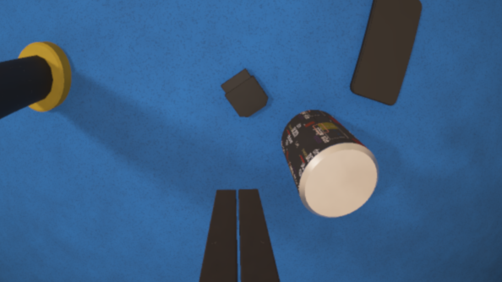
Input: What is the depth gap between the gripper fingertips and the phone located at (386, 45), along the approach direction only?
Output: 0.199 metres.
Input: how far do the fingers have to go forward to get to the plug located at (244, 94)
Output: 0.199 metres.
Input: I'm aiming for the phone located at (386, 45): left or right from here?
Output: Right.
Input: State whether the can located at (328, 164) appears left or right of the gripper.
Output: Right.
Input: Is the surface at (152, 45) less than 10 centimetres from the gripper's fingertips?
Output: Nope.
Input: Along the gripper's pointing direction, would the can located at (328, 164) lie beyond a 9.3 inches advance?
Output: Nope.
